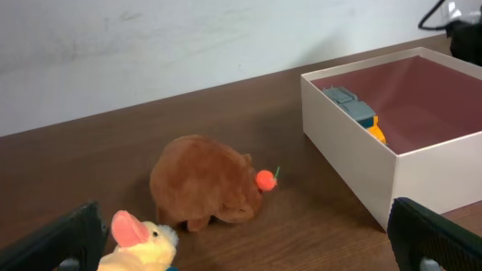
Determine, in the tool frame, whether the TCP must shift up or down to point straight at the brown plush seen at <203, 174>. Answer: down
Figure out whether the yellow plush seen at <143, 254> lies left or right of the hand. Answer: left
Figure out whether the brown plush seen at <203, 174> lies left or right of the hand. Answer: left
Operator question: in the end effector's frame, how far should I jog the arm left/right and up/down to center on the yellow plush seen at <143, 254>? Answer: left 8.6 cm / down 13.9 cm
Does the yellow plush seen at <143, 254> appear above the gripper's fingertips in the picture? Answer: no
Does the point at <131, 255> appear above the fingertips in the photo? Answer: no
